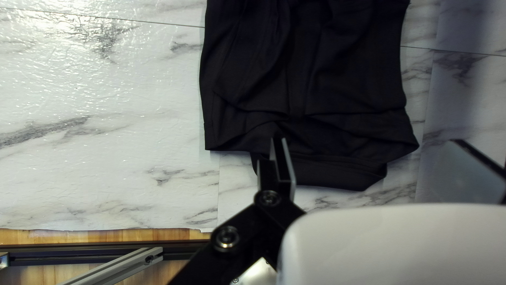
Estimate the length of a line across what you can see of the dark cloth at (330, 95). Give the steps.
Real span ≈ 27.8 cm
Edge pixels: (201, 95), (404, 95)
Apparent span = 404 - 201 = 203 px
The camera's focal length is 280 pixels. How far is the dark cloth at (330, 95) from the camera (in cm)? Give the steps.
Depth = focal length * real span / apparent span = 280 * 27.8 / 203 = 38.3 cm
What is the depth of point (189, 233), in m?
0.395
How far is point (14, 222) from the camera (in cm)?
35.6
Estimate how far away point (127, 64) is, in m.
0.351
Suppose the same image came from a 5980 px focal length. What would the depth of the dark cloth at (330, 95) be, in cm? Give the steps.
Depth = focal length * real span / apparent span = 5980 * 27.8 / 203 = 818.9 cm
